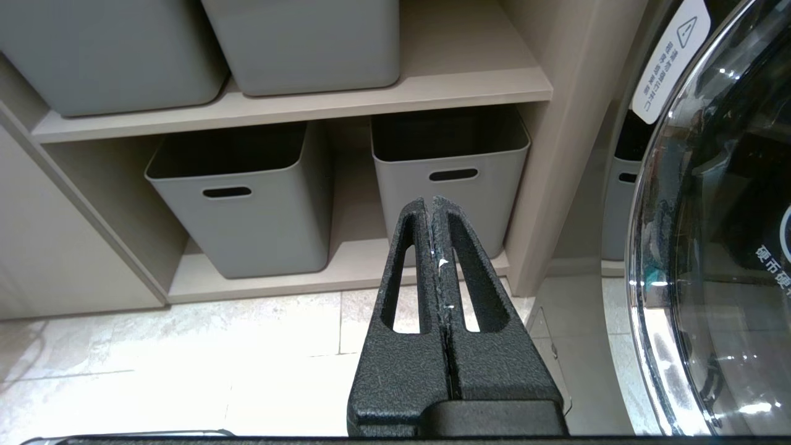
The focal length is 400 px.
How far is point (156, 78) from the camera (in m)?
0.518
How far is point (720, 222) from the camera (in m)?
0.297
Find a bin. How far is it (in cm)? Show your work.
Position in the image: (303, 45)
Edge pixels: (222, 47), (398, 47)
Size in the image = 398 - 222 = 176 px
Real size ≈ 22.3 cm
Distance from the camera = focal length · real size / size in the image = 400 · 22.3 / 176 = 50.7 cm
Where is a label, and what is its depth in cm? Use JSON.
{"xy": [685, 33], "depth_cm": 29.3}
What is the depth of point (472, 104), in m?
0.551
